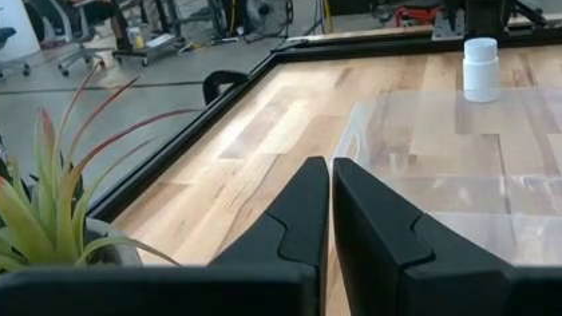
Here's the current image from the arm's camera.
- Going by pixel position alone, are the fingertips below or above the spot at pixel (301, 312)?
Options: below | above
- above
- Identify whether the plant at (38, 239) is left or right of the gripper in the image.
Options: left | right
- left
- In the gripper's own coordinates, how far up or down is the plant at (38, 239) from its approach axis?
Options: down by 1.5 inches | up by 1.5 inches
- down by 1.5 inches
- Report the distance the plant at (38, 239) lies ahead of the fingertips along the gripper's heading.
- 0.9 inches
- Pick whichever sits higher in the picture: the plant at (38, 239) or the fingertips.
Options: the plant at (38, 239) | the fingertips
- the fingertips
